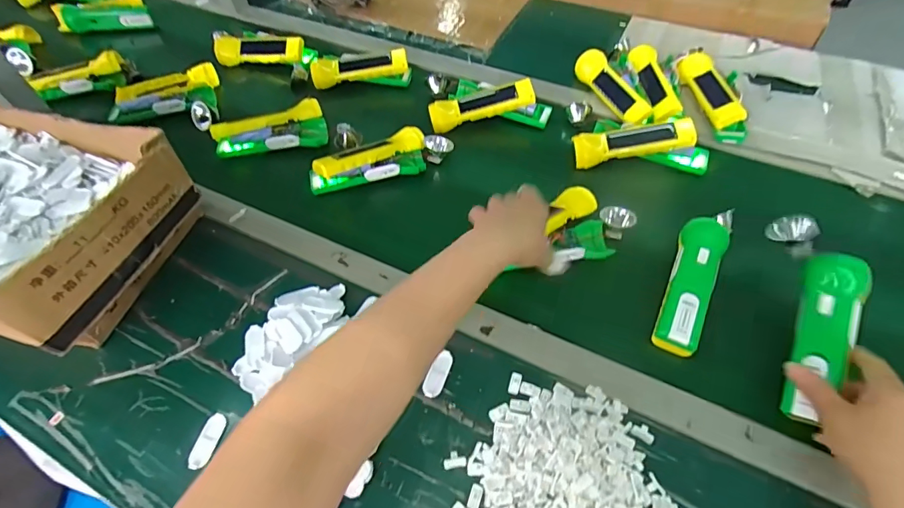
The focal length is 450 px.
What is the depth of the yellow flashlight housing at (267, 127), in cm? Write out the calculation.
Opposite edges: (215, 151), (325, 120)
True size: about 18.5 cm
Size in pixels = sqrt((325 - 215)^2 + (151 - 120)^2) = 114 px
Distance from the camera = focal length * true size / size in pixels = 450 * 18.5 / 114 = 73.0 cm
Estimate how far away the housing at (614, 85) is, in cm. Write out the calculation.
Opposite edges: (580, 54), (641, 123)
True size: about 14.8 cm
Size in pixels = sqrt((641 - 580)^2 + (123 - 54)^2) = 92 px
Distance from the camera = focal length * true size / size in pixels = 450 * 14.8 / 92 = 72.4 cm
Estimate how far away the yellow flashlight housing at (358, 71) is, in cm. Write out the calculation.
Opposite edges: (311, 75), (407, 58)
True size: about 17.5 cm
Size in pixels = sqrt((407 - 311)^2 + (75 - 58)^2) = 97 px
Distance from the camera = focal length * true size / size in pixels = 450 * 17.5 / 97 = 81.2 cm
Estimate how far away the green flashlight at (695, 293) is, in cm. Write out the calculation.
Opposite edges: (718, 213), (679, 356)
True size: about 16.6 cm
Size in pixels = sqrt((718 - 679)^2 + (356 - 213)^2) = 148 px
Distance from the camera = focal length * true size / size in pixels = 450 * 16.6 / 148 = 50.5 cm
